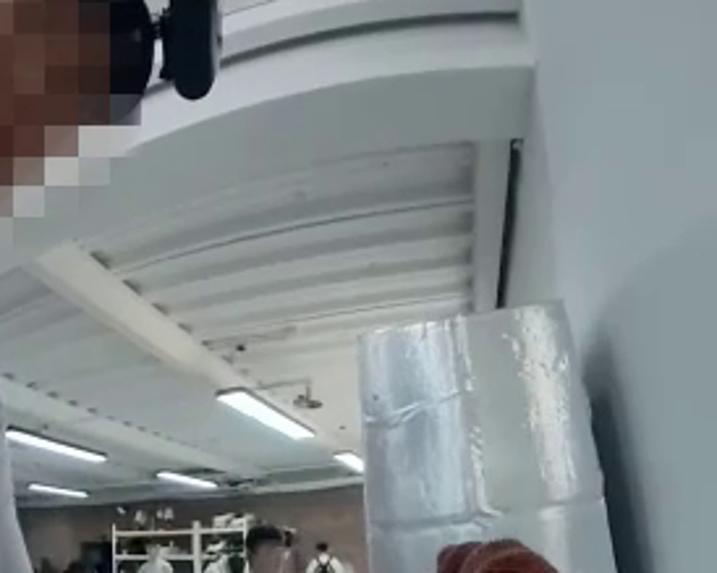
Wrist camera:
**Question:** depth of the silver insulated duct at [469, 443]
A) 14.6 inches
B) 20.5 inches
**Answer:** B)

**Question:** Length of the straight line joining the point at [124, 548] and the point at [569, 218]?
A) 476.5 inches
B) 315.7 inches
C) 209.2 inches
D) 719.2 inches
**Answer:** B)

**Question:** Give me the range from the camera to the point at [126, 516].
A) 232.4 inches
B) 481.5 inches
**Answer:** A)

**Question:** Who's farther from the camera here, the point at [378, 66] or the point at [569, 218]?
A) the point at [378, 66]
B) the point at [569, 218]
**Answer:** A)

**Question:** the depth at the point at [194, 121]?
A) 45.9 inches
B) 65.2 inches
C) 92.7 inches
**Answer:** A)

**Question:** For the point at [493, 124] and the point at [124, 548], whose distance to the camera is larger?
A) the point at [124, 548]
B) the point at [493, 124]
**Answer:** A)

